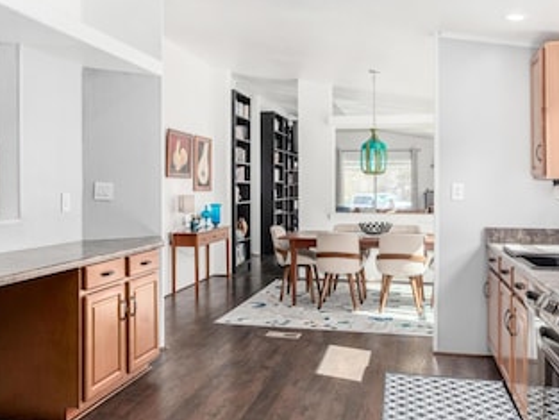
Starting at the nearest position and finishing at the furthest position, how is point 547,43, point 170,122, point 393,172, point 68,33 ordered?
point 68,33 < point 547,43 < point 170,122 < point 393,172

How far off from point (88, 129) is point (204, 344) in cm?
182

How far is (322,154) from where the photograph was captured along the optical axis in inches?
308

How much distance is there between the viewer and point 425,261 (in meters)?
5.66

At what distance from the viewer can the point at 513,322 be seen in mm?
3194

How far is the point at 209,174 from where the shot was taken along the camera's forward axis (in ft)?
24.7

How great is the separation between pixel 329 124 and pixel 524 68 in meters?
3.88

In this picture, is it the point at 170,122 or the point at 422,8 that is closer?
the point at 422,8

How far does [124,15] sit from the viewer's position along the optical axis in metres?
4.03

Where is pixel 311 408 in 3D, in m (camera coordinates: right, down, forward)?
(0.18, 1.07, 3.30)

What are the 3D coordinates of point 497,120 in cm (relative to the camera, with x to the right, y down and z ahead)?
(155, -64, 420)

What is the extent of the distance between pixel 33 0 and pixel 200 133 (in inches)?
175

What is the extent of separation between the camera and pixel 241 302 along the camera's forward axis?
20.1ft

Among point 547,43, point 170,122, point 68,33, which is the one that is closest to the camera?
point 68,33

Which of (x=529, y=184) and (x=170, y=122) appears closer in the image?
(x=529, y=184)

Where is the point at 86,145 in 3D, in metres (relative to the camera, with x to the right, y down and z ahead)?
(-1.40, -0.47, 4.30)

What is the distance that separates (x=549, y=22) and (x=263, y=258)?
6.59 metres

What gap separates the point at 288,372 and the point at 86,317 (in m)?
1.43

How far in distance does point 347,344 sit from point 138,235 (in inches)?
69.9

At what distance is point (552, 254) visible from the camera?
10.6 ft

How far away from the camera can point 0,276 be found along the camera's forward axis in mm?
2409

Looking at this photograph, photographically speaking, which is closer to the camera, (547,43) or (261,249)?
(547,43)

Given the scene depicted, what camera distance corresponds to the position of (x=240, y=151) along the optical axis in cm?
881
